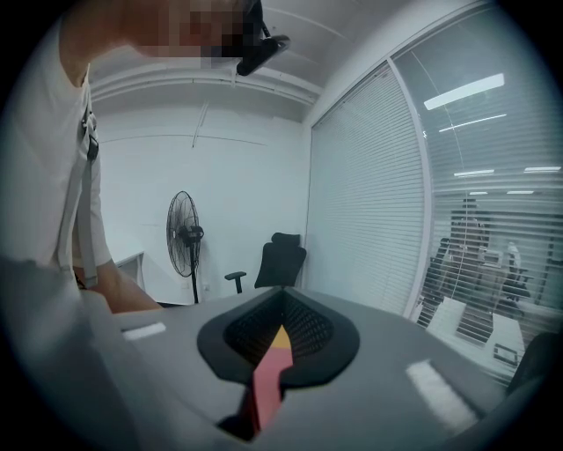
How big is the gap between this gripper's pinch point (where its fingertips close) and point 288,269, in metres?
1.336

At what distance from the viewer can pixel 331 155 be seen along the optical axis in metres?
1.078

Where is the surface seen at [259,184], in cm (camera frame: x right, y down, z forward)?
(-28.6, -46.6, 151.8)

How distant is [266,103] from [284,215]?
1.589 metres

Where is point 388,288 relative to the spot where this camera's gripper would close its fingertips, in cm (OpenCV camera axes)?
(56.7, 29.4, 46.3)

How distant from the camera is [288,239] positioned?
1515 mm

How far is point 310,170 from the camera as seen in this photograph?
1410mm

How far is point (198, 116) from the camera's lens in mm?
1234

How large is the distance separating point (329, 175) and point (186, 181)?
4.974ft

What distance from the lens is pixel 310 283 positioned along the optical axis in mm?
1319

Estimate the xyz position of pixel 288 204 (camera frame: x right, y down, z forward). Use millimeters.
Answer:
(47, -238, 1625)

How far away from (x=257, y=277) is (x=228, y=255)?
419 millimetres

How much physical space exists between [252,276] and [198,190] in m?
1.194

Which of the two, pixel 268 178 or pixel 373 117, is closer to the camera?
pixel 373 117

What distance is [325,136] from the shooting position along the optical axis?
1144 millimetres

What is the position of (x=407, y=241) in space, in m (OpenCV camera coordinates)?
(0.594, 0.085, 0.504)

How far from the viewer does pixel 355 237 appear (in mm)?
829

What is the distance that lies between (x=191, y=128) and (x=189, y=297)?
2095 millimetres

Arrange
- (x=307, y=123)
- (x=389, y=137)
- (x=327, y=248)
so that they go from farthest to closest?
(x=307, y=123) > (x=327, y=248) > (x=389, y=137)

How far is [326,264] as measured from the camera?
1.098 meters

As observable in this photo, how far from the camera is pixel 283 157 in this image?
1571mm

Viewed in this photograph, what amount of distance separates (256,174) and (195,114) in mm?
1165

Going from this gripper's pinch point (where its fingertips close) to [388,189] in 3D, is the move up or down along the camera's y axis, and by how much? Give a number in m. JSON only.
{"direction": "up", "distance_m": 0.241}

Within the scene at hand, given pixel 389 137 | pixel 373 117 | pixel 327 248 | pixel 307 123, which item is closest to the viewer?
pixel 389 137

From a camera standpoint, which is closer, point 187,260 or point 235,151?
point 187,260

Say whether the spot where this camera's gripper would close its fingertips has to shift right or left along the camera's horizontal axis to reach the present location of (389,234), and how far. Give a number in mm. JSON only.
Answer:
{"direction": "right", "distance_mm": 568}

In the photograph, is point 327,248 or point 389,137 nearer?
point 389,137
